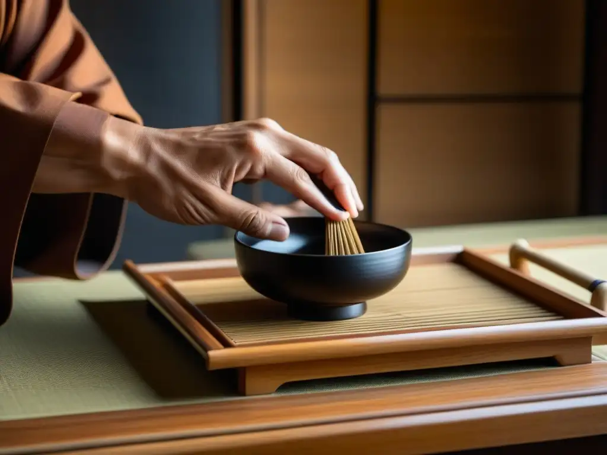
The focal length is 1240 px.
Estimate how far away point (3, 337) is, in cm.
90.5
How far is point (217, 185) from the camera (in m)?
0.878
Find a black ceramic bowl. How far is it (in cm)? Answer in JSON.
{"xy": [324, 272], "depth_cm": 83.5}
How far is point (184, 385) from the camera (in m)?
0.809
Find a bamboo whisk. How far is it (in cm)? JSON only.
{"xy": [338, 229], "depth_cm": 89.9}
